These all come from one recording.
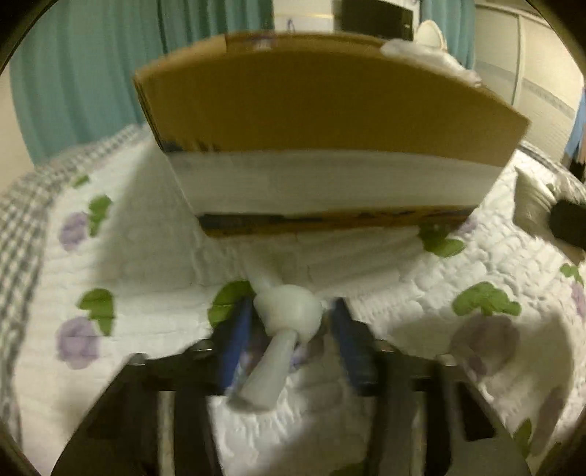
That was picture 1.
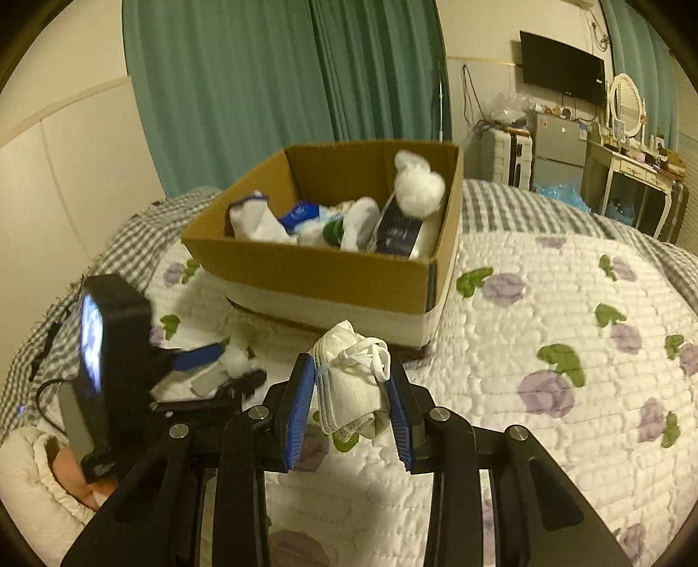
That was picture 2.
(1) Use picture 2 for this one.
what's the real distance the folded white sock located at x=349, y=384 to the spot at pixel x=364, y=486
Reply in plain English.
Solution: The spot at pixel x=364, y=486 lies at a distance from the folded white sock located at x=349, y=384 of about 94 millimetres.
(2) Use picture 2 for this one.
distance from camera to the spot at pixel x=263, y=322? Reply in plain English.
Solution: The z-distance from the camera to the spot at pixel x=263, y=322 is 263 millimetres.
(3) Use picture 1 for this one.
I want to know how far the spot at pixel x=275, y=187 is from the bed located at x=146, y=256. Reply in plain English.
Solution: Going straight from the spot at pixel x=275, y=187 to the bed located at x=146, y=256 covers 84 millimetres.
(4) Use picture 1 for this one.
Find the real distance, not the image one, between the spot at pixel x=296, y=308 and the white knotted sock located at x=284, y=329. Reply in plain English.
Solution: Measured point to point, the spot at pixel x=296, y=308 and the white knotted sock located at x=284, y=329 are 10 millimetres apart.
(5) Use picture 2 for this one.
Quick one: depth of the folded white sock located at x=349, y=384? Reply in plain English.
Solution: The folded white sock located at x=349, y=384 has a depth from the camera of 107 millimetres.
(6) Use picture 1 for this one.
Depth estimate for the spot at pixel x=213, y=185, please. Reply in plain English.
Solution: Looking through the camera, the spot at pixel x=213, y=185 is about 89 millimetres away.
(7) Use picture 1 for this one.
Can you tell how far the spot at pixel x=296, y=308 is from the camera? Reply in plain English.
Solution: As far as I can tell, the spot at pixel x=296, y=308 is 90 millimetres from the camera.
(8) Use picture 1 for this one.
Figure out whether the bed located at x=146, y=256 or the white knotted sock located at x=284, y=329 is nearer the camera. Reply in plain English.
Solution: From the camera's viewpoint, the closer of the white knotted sock located at x=284, y=329 and the bed located at x=146, y=256 is the white knotted sock.
